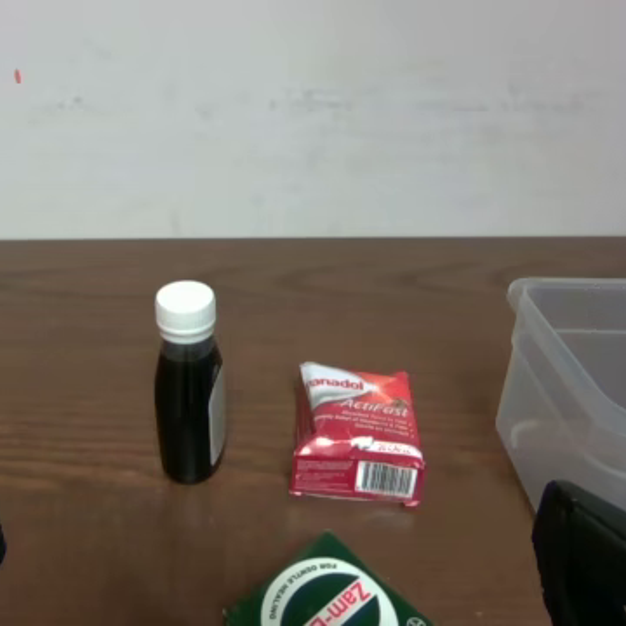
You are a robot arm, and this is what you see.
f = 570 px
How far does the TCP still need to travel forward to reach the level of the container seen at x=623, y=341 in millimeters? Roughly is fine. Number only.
200

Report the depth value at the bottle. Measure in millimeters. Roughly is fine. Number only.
283

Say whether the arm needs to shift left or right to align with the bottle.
left

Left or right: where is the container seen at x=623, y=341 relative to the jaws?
right

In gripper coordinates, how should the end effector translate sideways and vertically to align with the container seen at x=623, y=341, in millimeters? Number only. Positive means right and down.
203, 77

